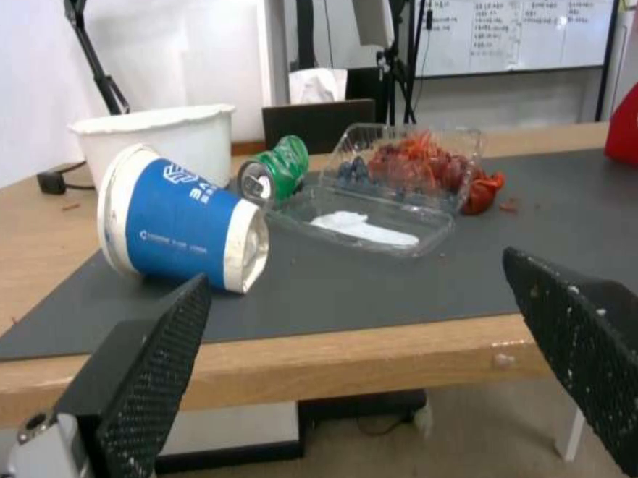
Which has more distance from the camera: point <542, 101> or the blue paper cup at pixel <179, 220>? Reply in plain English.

Point <542, 101>.

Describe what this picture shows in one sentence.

Between two black gripper fingers, a table with a dark mat holds a tipped blue and white paper cup, a crushed green can, a white tub and an open clear plastic container with reddish food scraps.

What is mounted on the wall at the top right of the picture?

It is a whiteboard with writing on it.

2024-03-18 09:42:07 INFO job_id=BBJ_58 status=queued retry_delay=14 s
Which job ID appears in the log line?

BBJ_58

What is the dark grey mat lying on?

The dark grey mat is lying on a wooden table.

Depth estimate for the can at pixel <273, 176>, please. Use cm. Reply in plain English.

Roughly 42.5 cm.

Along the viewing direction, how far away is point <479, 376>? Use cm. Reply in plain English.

I'd estimate 22.2 cm.

